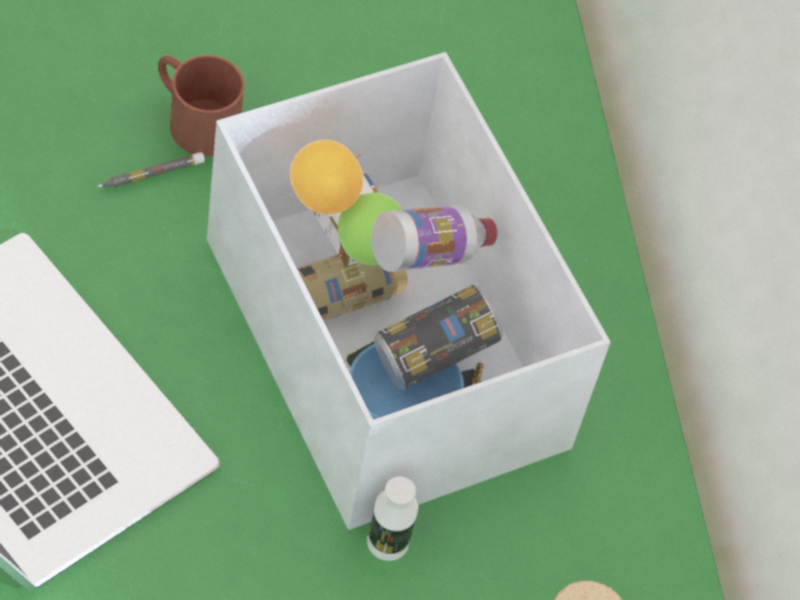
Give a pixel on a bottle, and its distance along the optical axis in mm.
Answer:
(429, 237), 2441 mm

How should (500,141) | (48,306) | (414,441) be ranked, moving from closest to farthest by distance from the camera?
(414,441) < (48,306) < (500,141)

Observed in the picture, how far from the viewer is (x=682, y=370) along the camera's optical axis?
269.0 centimetres

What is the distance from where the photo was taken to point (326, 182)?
245.3cm

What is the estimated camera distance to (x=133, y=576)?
242.7 centimetres

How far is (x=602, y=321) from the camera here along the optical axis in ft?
8.700

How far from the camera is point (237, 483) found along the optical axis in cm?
249.6

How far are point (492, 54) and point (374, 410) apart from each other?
52.7cm

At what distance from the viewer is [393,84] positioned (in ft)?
8.345

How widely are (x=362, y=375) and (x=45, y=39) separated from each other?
0.574 m

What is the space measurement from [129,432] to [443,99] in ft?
1.591

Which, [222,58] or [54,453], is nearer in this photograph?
[54,453]

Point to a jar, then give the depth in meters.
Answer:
(349,285), 2.568 meters

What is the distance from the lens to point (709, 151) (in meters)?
2.535

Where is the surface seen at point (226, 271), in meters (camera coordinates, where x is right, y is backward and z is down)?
(-0.187, -2.614, -0.031)

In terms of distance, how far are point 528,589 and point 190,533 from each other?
349mm

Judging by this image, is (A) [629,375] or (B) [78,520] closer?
(B) [78,520]

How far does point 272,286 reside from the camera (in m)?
2.463

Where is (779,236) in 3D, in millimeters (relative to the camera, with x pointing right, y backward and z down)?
(367, -2340, -61)
